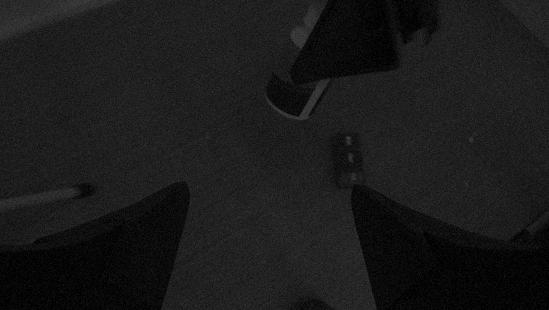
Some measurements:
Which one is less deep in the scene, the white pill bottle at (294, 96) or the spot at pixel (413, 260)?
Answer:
The spot at pixel (413, 260).
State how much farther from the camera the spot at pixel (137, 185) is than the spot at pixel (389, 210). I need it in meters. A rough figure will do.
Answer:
0.30 m.
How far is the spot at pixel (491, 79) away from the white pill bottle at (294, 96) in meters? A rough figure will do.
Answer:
0.50 m.
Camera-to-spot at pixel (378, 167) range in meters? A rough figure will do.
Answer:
0.44 m.
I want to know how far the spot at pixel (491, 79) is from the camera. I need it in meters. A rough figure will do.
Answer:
0.52 m.
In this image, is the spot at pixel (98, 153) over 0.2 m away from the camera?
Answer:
Yes.
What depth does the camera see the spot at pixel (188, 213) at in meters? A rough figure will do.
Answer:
0.40 m.
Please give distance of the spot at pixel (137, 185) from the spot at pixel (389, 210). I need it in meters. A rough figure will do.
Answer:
0.39 m.
